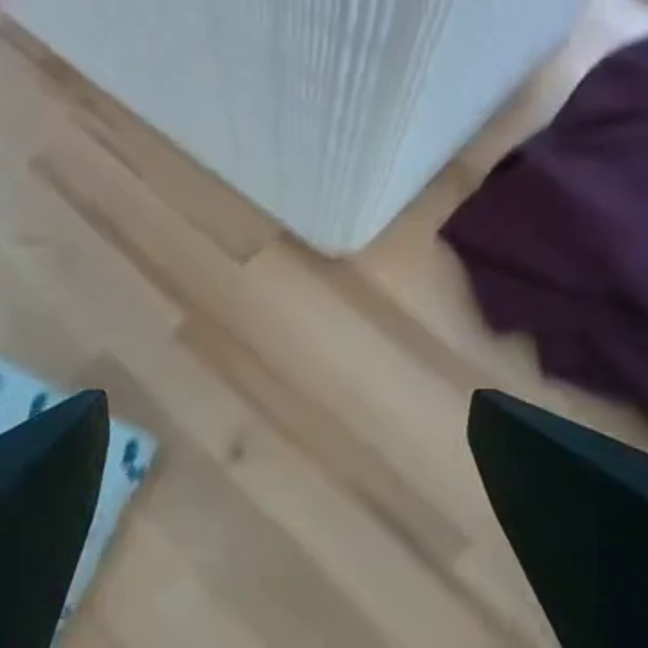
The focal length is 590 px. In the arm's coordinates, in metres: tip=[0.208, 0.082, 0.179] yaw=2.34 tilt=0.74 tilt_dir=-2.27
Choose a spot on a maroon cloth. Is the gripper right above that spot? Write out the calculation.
Maroon cloth: pixel (638, 234)
Where the gripper would land: (306, 504)
Offset right in the image: about 0.160 m
Offset up in the image: about 0.115 m
Image right, in the arm's axes = (cos(yaw), sin(yaw)) = (cos(2.34), sin(2.34)) = (-0.696, 0.718)
Image up, in the arm's axes = (-sin(yaw), cos(yaw)) = (-0.718, -0.696)
Move = offset right * image right + offset up * image up = 0.160 * (-0.696, 0.718) + 0.115 * (-0.718, -0.696) = (-0.194, 0.035) m
Goal = tip + move = (0.208, 0.082) + (-0.194, 0.035) = (0.014, 0.117) m
Distance to move = sqrt((-0.194)^2 + 0.035^2) = 0.197 m
Lined up (within 0.02 m)? 0.197 >= 0.02, so no
